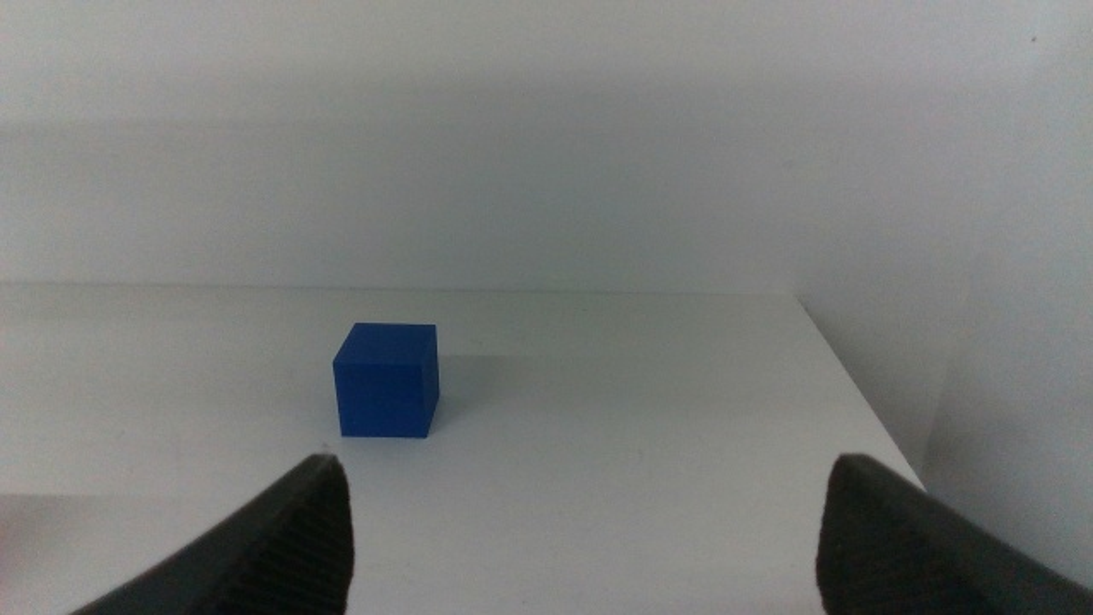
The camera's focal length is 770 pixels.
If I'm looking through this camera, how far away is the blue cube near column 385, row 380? Roughly 43.8 cm from the viewpoint.
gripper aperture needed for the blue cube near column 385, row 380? Around 6.1 cm across.
